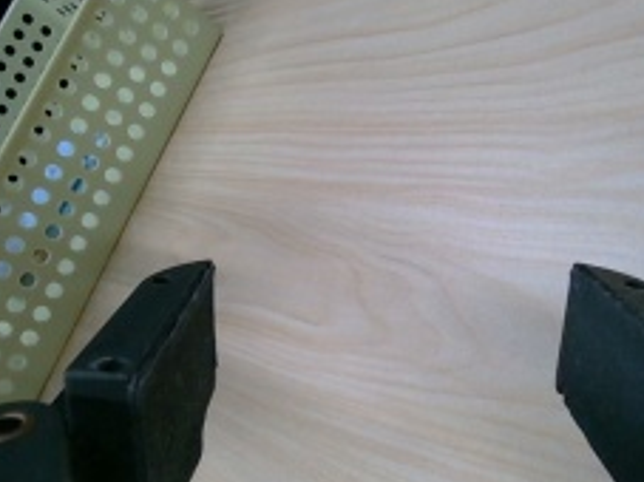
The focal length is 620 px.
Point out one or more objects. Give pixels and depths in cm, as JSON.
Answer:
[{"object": "basket wall", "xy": [46, 174], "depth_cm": 34.2}]

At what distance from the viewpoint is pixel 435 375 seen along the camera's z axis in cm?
18.7

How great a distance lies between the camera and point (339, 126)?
0.892ft

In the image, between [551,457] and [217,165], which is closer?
[551,457]

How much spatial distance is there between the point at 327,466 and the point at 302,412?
24 millimetres

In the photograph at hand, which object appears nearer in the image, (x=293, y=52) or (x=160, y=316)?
(x=160, y=316)

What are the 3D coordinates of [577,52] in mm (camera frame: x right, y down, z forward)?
(83, -61, 201)

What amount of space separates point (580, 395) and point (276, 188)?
0.205 m

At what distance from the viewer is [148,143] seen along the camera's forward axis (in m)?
0.378

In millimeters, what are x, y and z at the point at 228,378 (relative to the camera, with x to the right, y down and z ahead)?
(-38, 57, 253)

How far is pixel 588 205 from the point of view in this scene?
176 mm

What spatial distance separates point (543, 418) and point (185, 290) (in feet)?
0.365

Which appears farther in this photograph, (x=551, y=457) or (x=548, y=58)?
(x=548, y=58)

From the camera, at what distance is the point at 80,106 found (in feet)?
1.145

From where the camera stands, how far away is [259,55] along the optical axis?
0.351 meters

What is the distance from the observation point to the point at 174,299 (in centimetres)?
8.7

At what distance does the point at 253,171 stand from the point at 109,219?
0.116 metres

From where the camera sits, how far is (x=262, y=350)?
24.5cm
